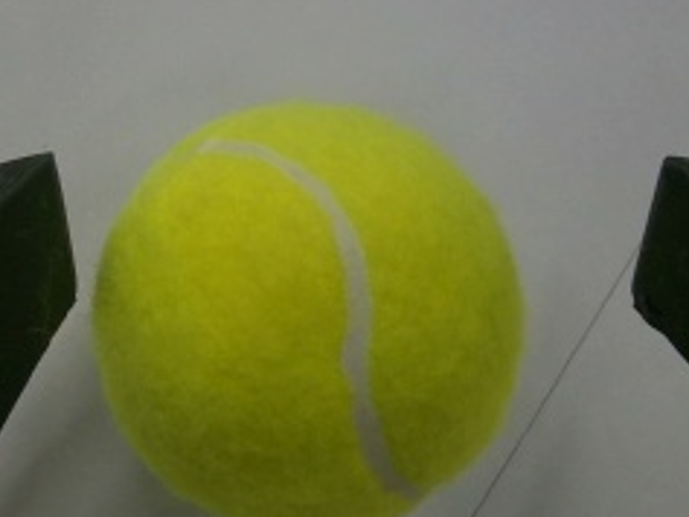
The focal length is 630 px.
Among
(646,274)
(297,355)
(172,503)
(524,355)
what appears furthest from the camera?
(524,355)

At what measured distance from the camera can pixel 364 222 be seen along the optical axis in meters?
0.076

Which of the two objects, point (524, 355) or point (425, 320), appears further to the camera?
point (524, 355)

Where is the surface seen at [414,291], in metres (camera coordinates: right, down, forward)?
(0.008, 0.004, 0.076)

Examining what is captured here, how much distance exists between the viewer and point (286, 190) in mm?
77

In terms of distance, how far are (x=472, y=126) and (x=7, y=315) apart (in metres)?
0.118

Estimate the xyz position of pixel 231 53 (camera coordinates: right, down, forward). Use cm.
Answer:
(-2.7, -4.9, 14.7)

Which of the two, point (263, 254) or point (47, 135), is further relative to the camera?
point (47, 135)

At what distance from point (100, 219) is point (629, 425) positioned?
0.419 feet

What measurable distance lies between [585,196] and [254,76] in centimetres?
8.8

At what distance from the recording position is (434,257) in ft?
0.257

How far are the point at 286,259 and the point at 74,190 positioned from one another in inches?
3.07

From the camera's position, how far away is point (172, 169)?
0.282 ft

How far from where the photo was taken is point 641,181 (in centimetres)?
16.7

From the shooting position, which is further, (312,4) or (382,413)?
(312,4)

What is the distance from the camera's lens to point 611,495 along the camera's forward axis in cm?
14.4

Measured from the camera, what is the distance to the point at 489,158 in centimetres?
15.8

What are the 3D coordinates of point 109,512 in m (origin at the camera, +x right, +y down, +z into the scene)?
(-0.045, 0.048, 0.119)

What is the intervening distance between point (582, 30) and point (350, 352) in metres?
0.142

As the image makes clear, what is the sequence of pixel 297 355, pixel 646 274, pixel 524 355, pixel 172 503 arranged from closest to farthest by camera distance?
pixel 297 355, pixel 646 274, pixel 172 503, pixel 524 355

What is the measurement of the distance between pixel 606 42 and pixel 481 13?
37mm

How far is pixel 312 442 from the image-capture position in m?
0.075

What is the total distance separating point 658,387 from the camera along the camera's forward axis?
15.4cm
